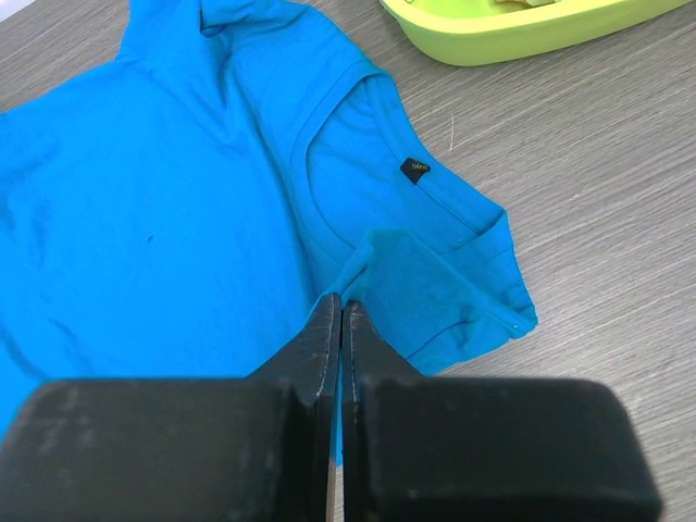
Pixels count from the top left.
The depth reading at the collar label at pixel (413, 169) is 31 cm.
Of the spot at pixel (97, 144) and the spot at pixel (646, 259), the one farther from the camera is the spot at pixel (97, 144).
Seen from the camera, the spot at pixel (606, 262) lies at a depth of 28 cm.
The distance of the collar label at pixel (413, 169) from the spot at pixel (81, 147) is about 29 cm.
